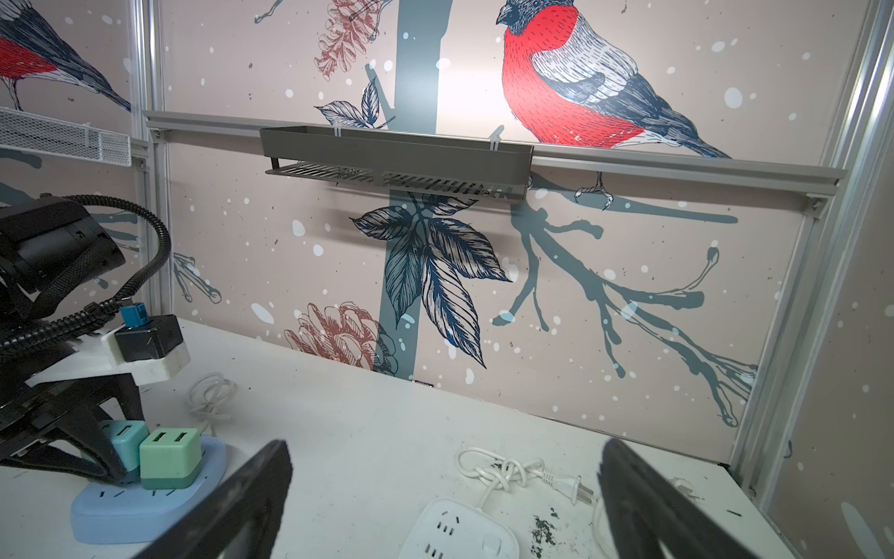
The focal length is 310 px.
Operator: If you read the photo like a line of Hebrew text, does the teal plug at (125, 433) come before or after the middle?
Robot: after
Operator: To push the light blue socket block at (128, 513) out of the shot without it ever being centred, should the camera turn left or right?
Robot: right
